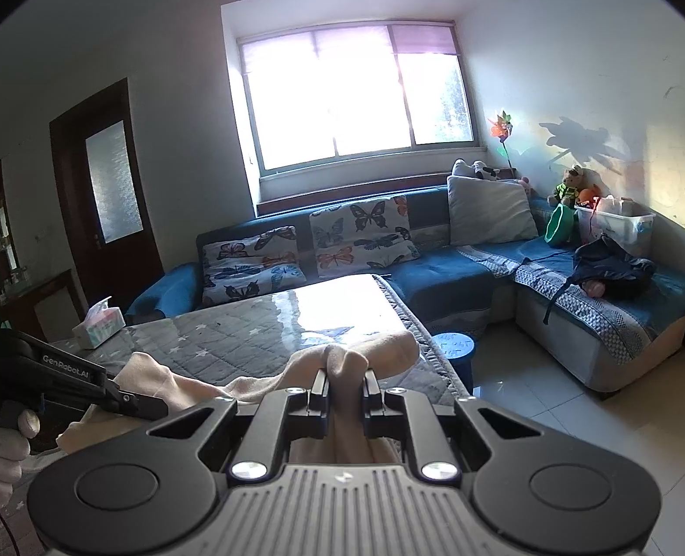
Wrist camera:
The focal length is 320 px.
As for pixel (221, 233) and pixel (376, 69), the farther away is pixel (376, 69).
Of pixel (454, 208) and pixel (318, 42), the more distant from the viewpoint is pixel (318, 42).
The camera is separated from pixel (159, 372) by 24 cm.
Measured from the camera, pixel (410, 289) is 152 cm away.
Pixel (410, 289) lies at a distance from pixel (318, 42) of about 246 cm.
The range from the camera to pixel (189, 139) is 192 cm.
